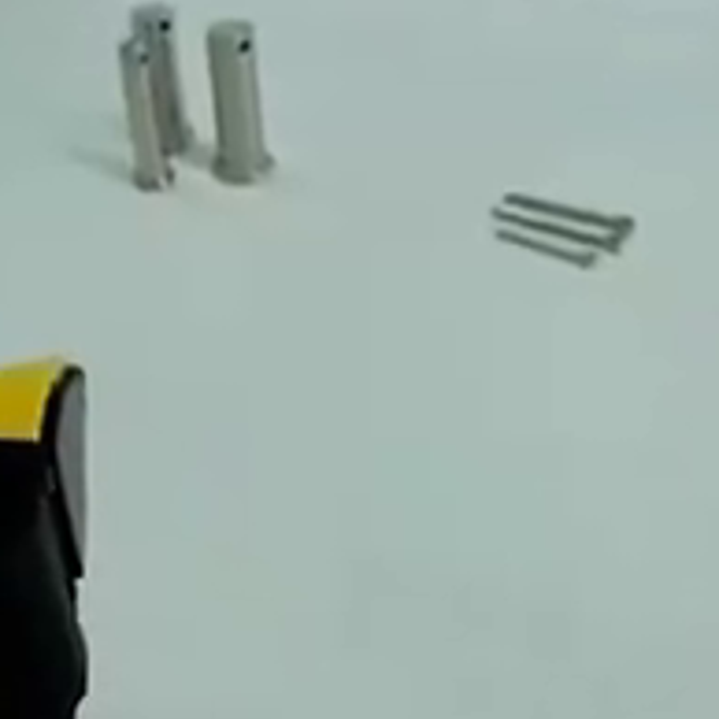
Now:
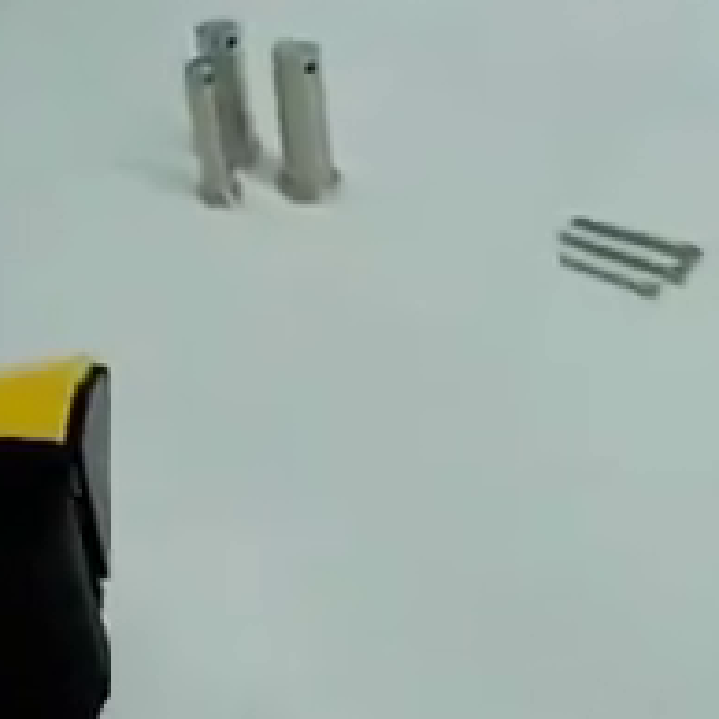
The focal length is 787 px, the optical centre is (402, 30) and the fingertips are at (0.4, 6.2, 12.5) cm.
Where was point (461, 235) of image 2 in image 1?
[398, 214]
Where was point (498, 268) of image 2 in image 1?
[438, 246]
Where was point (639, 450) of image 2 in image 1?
[592, 414]
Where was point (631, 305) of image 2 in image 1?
[570, 276]
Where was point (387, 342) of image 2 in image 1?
[332, 317]
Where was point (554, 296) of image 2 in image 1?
[495, 271]
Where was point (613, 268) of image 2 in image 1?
[549, 241]
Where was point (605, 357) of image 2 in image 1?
[550, 331]
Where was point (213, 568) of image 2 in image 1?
[176, 553]
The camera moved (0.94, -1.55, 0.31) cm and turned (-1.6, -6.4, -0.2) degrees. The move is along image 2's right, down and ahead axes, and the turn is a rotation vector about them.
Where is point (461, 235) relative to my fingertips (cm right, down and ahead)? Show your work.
In image 1: (398, 214)
Lens distortion: small
Without the rotation = (398, 214) rotated by (1.6, 6.4, 0.2) degrees = (485, 192)
Parallax in y = 192 - 235 = -43 px
Pixels from centre = 192 - 30 = 162 px
Depth = (focal length × move down - pixels from centre × move ahead) / parallax = (787 × (-1.55) - 162 × 0.31) / (-43) = (-1219.85 - 50.22) / (-43) = -1270.07 / (-43) = 29.5 cm
Right of the camera ≈ 2.3 cm
Down from the camera ≈ 7.9 cm
From the fingertips = (right, down, depth) - fingertips = (2.3, 7.9, 29.5) - (0.4, 6.2, 12.5) = (1.9, 1.7, 17.0) cm
Between the fingers? no
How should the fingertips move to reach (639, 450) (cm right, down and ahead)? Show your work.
In image 1: (592, 414)
Lens distortion: too large to triangulate
Depth by eye ≈ 19.9 cm
Right of the camera ≈ 6.9 cm
Down from the camera ≈ 12.3 cm
From the fingertips = (right, down, depth) - fingertips = (6.9, 12.3, 19.9) - (0.4, 6.2, 12.5) = (6.5, 6.1, 7.4) cm
Between the fingers? no
